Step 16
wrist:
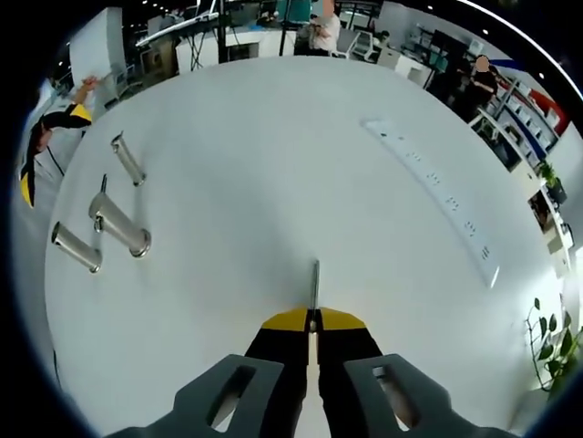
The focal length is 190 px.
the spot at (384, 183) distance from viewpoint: 202 mm
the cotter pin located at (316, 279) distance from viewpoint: 141 mm
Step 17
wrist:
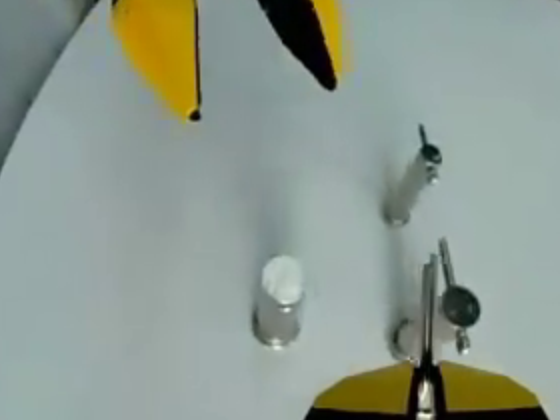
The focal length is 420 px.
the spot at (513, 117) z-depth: 320 mm
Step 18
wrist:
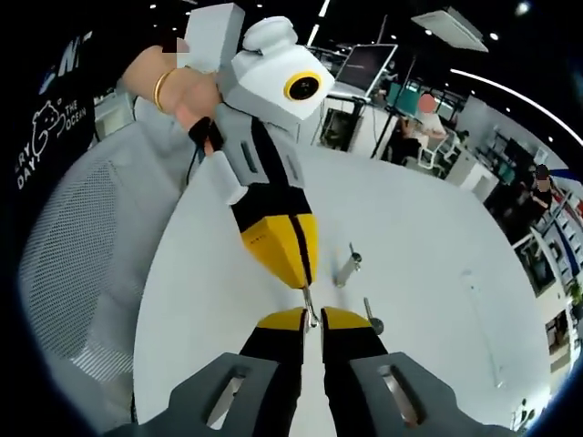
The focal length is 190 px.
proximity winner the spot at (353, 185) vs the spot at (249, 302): the spot at (249, 302)
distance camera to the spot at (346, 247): 299 mm
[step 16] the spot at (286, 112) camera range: 248 mm
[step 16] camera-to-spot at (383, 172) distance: 211 mm
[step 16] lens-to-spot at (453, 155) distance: 285 mm
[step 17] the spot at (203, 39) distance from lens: 321 mm
